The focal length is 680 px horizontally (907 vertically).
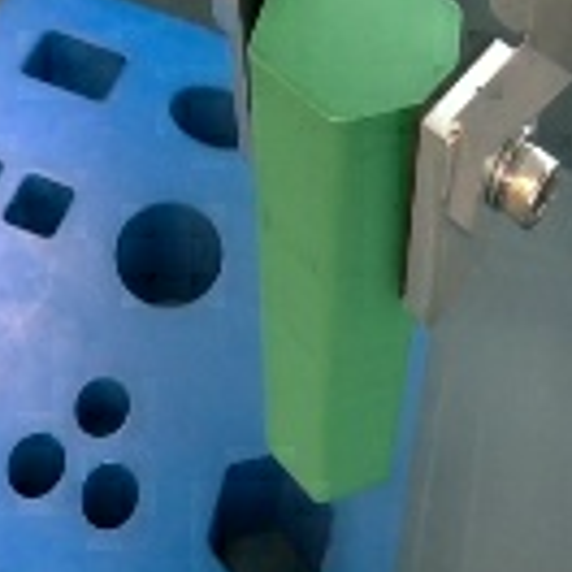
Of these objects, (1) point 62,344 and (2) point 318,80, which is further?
(1) point 62,344

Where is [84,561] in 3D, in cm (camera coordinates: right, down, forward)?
(-6.3, 6.5, 21.2)

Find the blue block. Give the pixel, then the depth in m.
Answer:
(19, 331), 0.251 m

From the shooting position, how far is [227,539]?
267mm

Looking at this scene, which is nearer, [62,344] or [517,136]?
[517,136]

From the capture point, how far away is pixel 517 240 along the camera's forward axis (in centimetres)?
37.2

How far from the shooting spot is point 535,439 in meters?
0.310

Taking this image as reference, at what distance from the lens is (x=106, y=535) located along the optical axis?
0.217 m

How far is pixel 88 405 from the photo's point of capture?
9.68 inches

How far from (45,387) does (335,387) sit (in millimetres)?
135

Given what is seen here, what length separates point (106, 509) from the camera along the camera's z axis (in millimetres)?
238

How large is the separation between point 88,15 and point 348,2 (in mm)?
255

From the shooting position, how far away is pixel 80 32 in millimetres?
337

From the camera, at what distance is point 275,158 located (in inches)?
4.87

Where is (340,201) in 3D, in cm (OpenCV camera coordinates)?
(0.9, -1.1, 11.6)

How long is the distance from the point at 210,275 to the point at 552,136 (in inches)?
8.73

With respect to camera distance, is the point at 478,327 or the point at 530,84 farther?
the point at 478,327

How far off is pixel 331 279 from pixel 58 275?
168 mm
